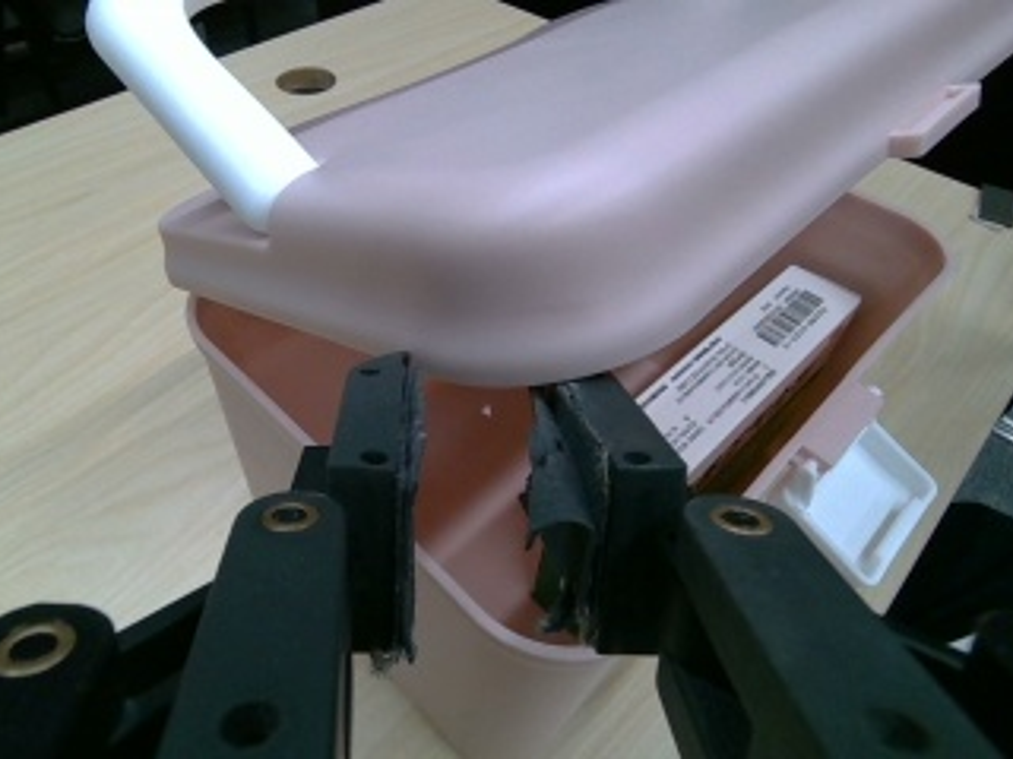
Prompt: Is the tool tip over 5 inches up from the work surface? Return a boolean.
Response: true

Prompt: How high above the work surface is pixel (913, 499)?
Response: 4.1 inches

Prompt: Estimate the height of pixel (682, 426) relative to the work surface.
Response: 3.7 inches

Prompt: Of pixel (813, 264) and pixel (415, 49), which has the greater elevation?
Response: pixel (813, 264)

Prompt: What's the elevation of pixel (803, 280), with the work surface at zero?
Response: 3.8 inches

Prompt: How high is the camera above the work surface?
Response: 10.5 inches

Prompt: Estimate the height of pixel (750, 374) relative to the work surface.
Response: 3.7 inches

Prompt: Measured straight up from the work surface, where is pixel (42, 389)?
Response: 0.0 inches

